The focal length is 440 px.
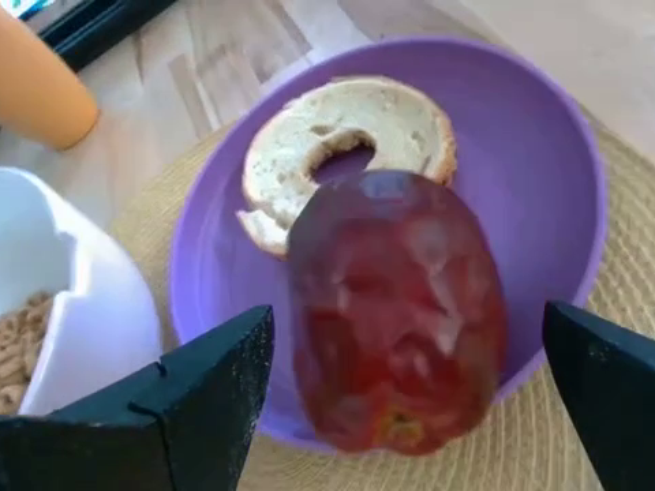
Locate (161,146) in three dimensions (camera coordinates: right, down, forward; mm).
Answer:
(-116, -70, 324)

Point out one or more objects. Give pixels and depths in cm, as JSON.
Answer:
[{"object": "small purple plate", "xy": [536, 177], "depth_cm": 17.5}, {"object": "bagel", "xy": [345, 137], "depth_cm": 22.4}, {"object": "red apple", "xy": [400, 314], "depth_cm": 11.0}]

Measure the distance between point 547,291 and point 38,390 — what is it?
0.534 ft

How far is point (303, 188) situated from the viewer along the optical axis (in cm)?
21.3

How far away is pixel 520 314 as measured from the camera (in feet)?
0.51

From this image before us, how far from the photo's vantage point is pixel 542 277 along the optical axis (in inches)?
6.20

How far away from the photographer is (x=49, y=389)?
133 mm

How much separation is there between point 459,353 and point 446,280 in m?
0.02

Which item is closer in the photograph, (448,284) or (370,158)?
(448,284)

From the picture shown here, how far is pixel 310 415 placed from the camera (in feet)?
0.41

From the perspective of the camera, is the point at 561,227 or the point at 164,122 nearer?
the point at 561,227

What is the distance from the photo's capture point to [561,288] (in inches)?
5.83

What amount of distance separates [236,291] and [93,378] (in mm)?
79

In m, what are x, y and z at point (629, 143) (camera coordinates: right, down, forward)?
(0.129, -0.044, 0.177)

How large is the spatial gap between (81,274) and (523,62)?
0.622 feet

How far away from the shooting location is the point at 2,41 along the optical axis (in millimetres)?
313

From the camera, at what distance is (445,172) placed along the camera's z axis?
0.633 feet

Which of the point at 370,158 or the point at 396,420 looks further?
the point at 370,158
